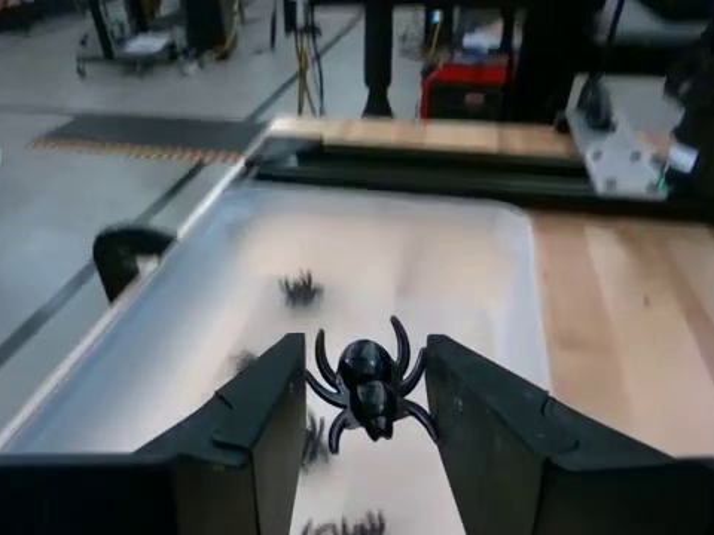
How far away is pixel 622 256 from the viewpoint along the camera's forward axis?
1.146 feet

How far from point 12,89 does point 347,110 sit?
262.6 cm

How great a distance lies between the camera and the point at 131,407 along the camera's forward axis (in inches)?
8.79

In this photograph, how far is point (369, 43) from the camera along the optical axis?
7.616 feet

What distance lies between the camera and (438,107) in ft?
7.296

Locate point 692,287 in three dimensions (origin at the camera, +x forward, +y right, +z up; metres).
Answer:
(0.323, 0.215, -0.013)

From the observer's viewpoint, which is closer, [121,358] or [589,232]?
[121,358]

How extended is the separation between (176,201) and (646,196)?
2011 mm

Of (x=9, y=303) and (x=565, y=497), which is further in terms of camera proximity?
(x=9, y=303)

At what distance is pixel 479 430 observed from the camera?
0.258ft

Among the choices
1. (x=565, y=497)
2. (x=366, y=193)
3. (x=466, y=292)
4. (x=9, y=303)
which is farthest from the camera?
(x=9, y=303)

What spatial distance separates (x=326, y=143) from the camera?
47.0 cm

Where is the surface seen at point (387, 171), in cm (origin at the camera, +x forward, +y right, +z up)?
(42.5, 2.6, 8.4)

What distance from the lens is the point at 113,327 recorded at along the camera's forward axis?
0.206 m

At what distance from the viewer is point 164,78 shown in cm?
347.9

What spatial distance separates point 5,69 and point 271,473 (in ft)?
16.587

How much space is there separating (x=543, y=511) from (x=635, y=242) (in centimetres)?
35.3

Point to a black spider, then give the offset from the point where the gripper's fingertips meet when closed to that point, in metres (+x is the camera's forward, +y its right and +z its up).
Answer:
(363,390), offset (0.000, -0.001, -0.008)
